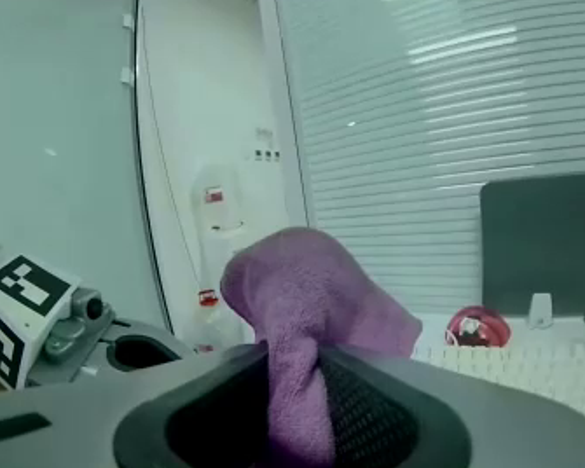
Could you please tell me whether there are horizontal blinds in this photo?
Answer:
Yes, horizontal blinds can be seen behind the glass.
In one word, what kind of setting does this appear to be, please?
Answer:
Indoors
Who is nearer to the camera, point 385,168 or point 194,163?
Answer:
Point 385,168.
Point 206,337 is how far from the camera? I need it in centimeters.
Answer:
150 cm.
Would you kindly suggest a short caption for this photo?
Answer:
Gripper holding a purple cloth
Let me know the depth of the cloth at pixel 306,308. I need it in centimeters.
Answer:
11 cm.
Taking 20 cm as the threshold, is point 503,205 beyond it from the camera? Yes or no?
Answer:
Yes.
